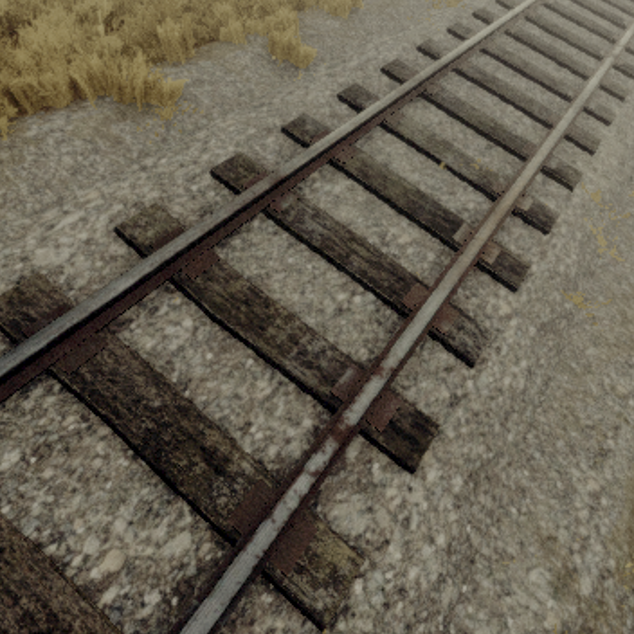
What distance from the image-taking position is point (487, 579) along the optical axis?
11.7 ft

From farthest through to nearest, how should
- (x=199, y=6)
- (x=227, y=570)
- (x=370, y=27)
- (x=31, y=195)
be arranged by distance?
1. (x=370, y=27)
2. (x=199, y=6)
3. (x=31, y=195)
4. (x=227, y=570)

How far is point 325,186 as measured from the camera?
4880mm

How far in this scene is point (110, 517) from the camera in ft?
9.66

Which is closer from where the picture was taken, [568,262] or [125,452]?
[125,452]

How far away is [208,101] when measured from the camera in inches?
209

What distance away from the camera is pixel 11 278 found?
348 centimetres

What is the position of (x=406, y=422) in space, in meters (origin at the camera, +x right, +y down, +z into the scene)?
(0.54, 0.62, 3.72)

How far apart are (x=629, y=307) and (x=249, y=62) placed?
452 cm

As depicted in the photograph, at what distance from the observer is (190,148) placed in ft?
15.4

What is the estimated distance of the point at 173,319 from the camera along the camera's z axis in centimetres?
367

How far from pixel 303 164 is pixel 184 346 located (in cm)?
189

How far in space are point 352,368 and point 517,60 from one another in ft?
19.5

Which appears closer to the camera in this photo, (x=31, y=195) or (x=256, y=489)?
(x=256, y=489)

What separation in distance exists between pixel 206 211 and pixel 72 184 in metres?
1.04

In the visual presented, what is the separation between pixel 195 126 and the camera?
199 inches

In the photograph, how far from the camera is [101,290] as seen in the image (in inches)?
132

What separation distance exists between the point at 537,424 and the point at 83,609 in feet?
10.2

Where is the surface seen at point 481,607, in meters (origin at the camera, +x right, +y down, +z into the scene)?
(0.90, 1.56, 3.45)

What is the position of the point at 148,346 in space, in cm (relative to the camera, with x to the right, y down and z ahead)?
(-103, 16, 352)

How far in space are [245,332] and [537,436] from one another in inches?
86.3

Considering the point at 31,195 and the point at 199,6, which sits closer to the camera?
the point at 31,195

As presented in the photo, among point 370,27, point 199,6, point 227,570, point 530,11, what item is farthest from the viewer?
point 530,11
